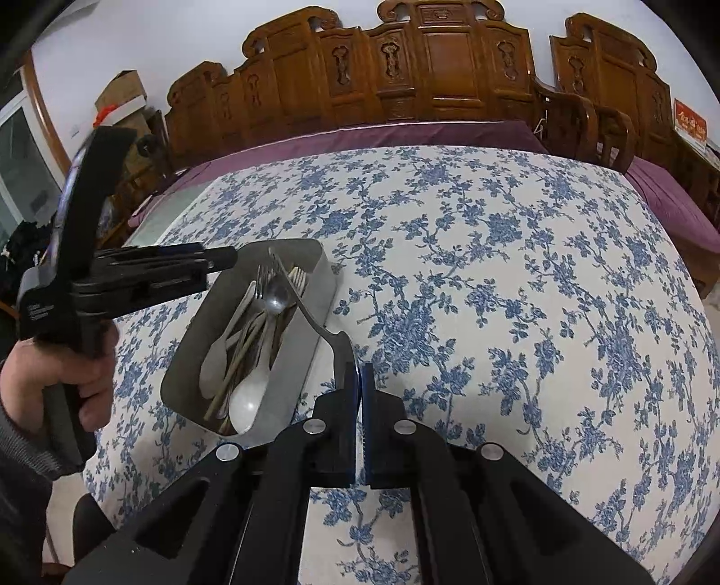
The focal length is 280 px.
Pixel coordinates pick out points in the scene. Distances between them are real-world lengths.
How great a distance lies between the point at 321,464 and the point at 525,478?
0.057m

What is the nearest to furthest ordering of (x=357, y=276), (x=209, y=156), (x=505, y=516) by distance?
(x=505, y=516), (x=357, y=276), (x=209, y=156)

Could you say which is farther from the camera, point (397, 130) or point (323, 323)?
point (397, 130)

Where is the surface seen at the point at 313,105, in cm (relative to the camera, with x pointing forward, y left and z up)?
(103.1, 20.8, 91.6)

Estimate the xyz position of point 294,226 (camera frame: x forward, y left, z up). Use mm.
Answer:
(405, 98, 119)

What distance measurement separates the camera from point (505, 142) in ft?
2.313

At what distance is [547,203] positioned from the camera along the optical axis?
32.8 centimetres

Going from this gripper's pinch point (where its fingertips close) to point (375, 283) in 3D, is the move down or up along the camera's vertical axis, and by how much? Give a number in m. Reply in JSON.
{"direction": "up", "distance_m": 0.059}

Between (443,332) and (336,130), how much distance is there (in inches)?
44.91

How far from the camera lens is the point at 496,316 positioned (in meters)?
0.242

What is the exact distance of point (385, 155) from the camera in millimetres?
508

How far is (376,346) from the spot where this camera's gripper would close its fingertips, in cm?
12.4

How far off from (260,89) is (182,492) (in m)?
1.557

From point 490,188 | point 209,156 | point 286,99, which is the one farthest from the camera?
point 209,156

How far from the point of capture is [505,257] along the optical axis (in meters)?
0.283

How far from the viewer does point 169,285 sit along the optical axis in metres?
0.125

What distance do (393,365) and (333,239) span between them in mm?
197

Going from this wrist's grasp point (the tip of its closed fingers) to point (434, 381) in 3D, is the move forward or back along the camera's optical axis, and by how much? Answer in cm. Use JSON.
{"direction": "forward", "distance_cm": 9.0}

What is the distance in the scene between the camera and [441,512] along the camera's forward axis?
46 millimetres

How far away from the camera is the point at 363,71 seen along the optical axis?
87.5 centimetres

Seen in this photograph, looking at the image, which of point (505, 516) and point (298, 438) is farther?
point (298, 438)

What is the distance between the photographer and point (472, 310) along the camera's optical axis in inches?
9.94

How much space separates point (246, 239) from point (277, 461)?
0.416 m

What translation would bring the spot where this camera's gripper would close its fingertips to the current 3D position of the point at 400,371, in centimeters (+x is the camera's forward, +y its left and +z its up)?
(10.2, -3.5, -2.2)

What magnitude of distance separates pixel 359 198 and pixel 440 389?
1.042 ft

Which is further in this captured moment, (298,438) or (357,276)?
(357,276)

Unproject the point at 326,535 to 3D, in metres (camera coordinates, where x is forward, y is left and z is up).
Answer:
(0.156, 0.024, -0.177)
